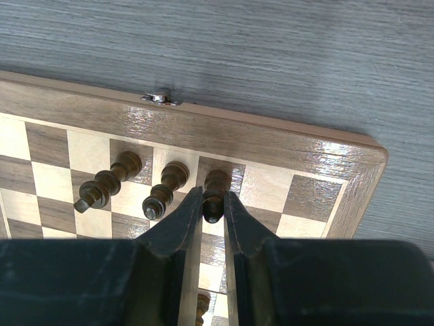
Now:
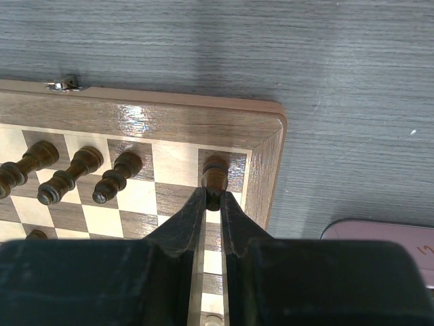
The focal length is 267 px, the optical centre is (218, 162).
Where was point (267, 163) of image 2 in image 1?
[361, 195]
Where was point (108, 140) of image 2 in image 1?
[201, 157]
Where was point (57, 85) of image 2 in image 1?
[156, 97]
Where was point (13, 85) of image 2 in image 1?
[108, 93]
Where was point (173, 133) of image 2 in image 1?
[272, 157]
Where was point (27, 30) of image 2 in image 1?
[133, 43]
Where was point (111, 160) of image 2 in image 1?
[197, 178]
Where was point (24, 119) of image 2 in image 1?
[116, 128]
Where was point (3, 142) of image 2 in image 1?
[85, 149]
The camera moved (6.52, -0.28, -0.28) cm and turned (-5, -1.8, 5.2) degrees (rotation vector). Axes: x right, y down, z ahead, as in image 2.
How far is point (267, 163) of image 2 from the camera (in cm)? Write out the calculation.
Match in image 1: (361, 195)
Lens distortion: small
With the camera's turn undone = (361, 195) rotated by (5, 1.8, -5.2) degrees = (373, 158)
Shift in x = 373 - 267 = 106 px
Pixels from centre = 373 - 218 = 155 px
Depth = (focal length × move right - pixels from centre × move ahead) / shift = (267 × 6.52 - 155 × (-0.28)) / 106 = (1740.84 - (-43.4)) / 106 = 1784.24 / 106 = 16.8 cm
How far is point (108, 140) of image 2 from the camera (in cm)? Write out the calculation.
Match in image 1: (201, 157)
Lens distortion: small
With the camera's turn undone = (201, 157) rotated by (5, 1.8, -5.2) degrees = (208, 135)
Shift in x = 208 - 108 = 100 px
Pixels from centre = 208 - 218 = -10 px
Depth = (focal length × move right - pixels from centre × move ahead) / shift = (267 × 6.52 - (-10) × (-0.28)) / 100 = (1740.84 - 2.8) / 100 = 1738.04 / 100 = 17.4 cm
